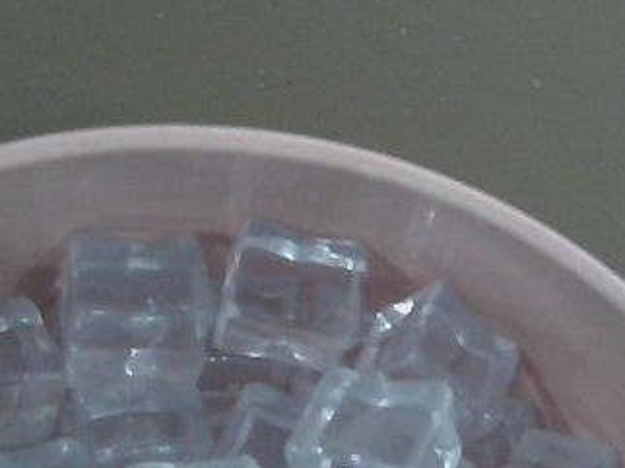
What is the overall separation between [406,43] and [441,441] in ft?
0.349

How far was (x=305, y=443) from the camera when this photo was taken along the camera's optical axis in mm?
166

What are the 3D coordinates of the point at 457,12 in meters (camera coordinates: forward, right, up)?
(0.228, 0.036, 0.055)

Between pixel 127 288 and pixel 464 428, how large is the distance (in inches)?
2.62

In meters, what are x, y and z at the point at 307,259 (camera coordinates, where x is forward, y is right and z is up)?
(0.167, -0.001, -0.005)

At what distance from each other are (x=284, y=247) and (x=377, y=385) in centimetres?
3.1

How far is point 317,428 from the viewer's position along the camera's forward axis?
16.6 centimetres

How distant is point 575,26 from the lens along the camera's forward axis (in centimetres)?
22.7

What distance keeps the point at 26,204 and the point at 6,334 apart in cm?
2.5

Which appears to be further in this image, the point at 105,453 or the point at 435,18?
the point at 435,18

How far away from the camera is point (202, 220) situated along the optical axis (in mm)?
166

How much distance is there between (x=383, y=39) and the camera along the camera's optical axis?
22.7cm

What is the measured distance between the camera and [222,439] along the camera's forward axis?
0.168 metres

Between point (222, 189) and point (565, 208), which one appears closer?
point (222, 189)

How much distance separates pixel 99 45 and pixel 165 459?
108mm

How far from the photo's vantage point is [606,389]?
17.7 cm

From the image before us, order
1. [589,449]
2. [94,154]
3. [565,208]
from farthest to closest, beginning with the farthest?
[565,208] > [589,449] > [94,154]

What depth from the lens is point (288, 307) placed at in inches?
6.58

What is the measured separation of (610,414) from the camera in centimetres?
17.7

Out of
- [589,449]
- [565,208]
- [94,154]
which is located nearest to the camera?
[94,154]

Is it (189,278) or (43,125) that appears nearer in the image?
(189,278)

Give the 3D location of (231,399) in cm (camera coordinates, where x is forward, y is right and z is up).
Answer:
(17.0, -1.5, -3.1)
